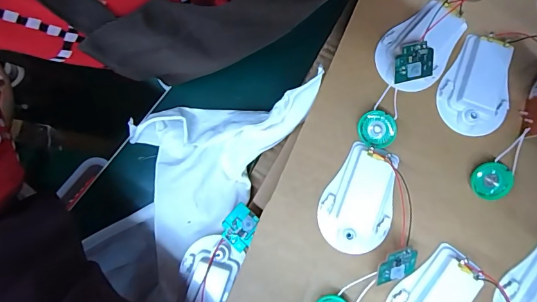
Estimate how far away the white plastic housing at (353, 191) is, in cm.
27.9
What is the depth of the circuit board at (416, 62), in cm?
28.7
